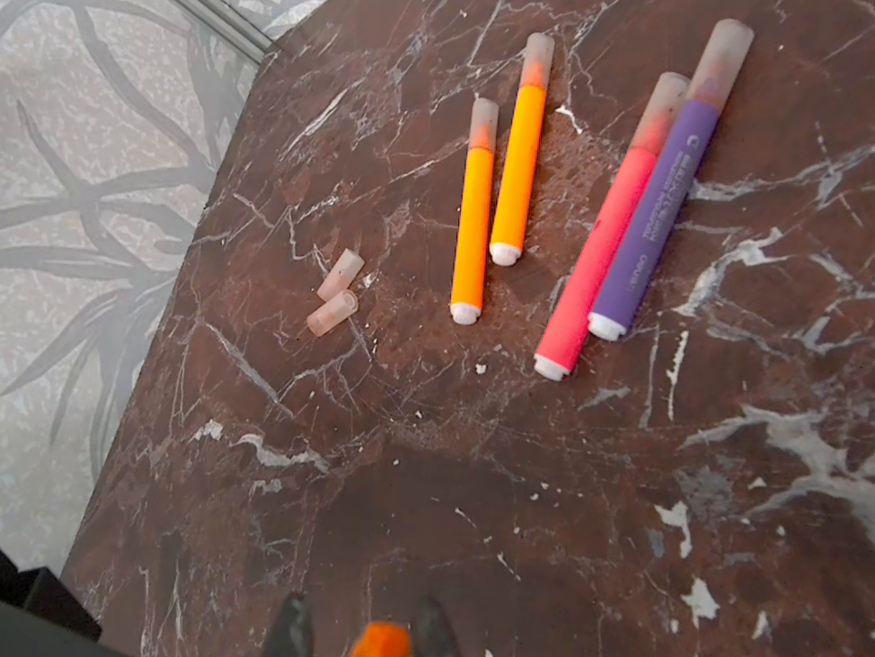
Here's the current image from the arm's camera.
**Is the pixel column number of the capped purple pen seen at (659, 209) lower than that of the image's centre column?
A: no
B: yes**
A

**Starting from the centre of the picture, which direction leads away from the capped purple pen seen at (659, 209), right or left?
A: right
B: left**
B

